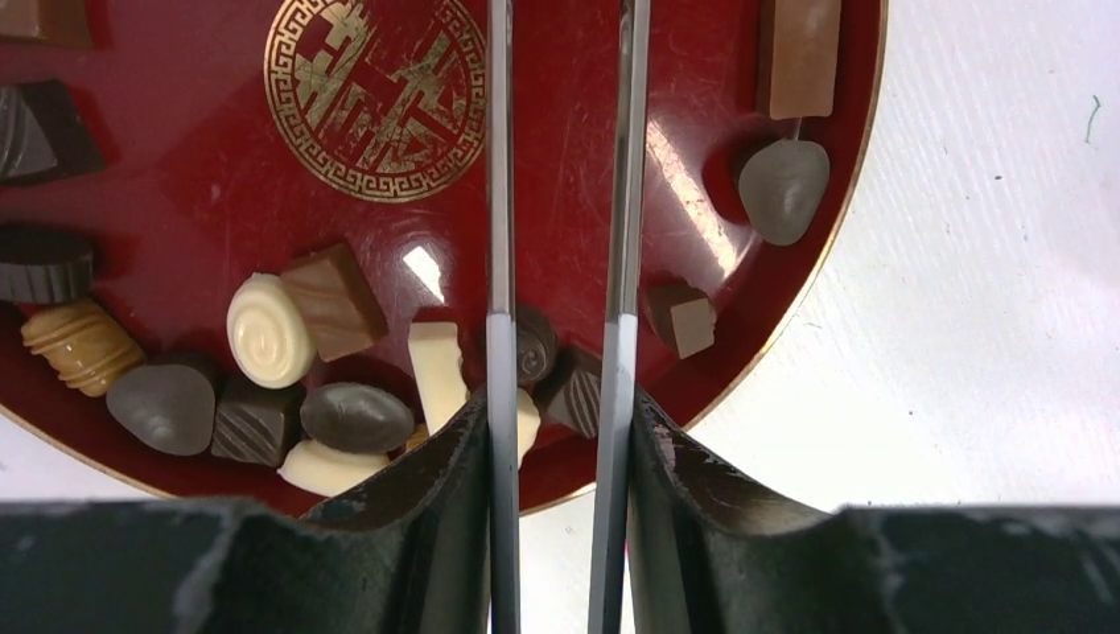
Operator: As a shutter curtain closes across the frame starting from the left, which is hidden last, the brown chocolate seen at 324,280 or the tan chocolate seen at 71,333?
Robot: The brown chocolate
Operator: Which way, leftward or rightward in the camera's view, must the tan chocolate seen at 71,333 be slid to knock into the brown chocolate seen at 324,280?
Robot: Rightward
